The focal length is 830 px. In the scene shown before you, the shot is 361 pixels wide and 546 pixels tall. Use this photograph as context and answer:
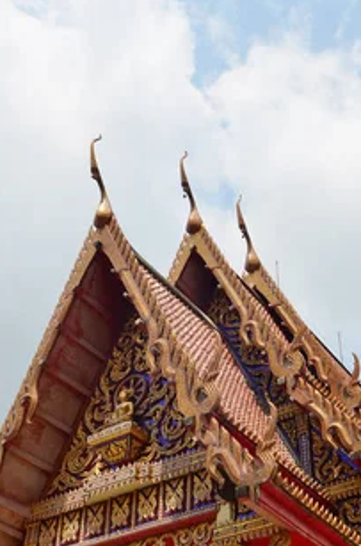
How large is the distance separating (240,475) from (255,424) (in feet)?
4.81

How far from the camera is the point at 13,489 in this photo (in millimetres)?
7956

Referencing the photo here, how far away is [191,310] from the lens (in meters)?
9.01

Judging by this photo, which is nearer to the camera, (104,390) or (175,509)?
(175,509)

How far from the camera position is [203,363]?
729 centimetres

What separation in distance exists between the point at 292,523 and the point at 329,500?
1.77 meters

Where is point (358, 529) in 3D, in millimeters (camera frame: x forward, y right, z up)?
(7376, 1616, -2333)

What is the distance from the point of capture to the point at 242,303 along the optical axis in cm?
910

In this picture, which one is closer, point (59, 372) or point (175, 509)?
point (175, 509)

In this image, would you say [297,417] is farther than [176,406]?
Yes

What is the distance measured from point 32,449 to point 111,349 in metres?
1.25

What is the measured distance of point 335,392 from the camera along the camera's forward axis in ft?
25.7

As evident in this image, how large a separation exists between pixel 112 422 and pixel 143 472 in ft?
2.37

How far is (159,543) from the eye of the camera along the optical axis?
22.5 ft

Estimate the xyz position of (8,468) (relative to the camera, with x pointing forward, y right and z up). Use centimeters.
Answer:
(790, -163, -186)

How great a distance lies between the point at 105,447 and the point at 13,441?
0.92 metres

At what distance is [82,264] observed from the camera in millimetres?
8138

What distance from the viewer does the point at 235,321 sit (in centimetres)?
985

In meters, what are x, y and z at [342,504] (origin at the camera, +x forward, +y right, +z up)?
(7.62, 1.52, -2.17)

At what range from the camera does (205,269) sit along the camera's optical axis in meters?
10.4

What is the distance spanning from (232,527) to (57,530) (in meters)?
2.10

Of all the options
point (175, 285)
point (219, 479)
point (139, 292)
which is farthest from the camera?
point (175, 285)

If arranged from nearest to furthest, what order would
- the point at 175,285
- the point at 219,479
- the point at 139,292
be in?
the point at 219,479 < the point at 139,292 < the point at 175,285
